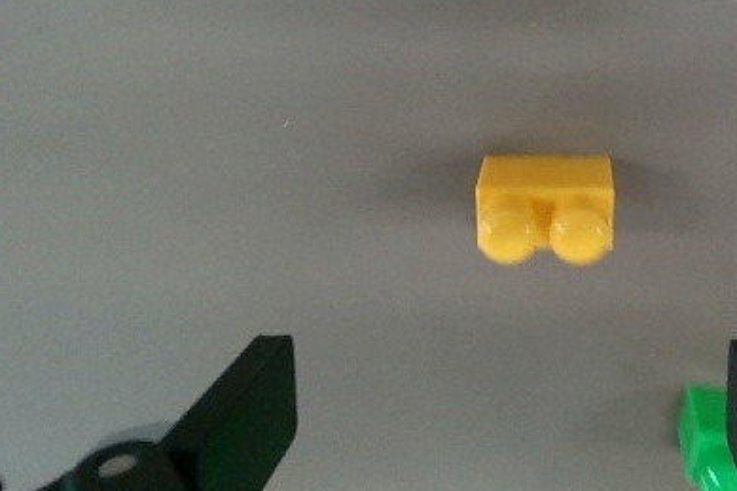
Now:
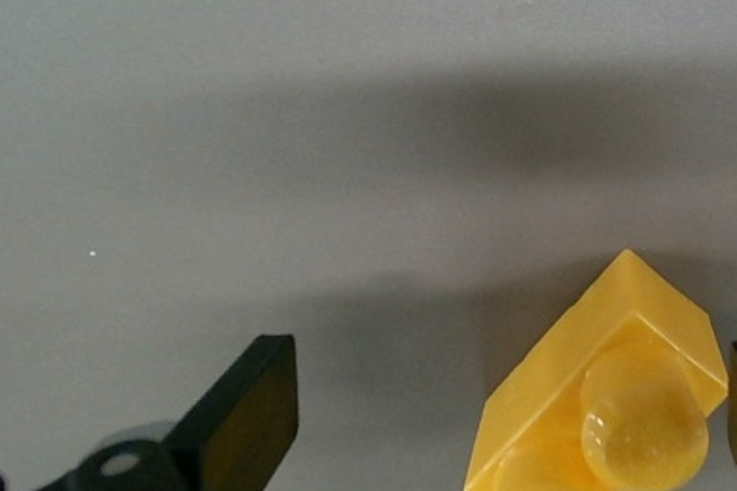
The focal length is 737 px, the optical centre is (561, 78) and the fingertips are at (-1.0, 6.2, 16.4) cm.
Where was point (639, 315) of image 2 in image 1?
[604, 193]
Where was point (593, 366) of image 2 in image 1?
[570, 206]
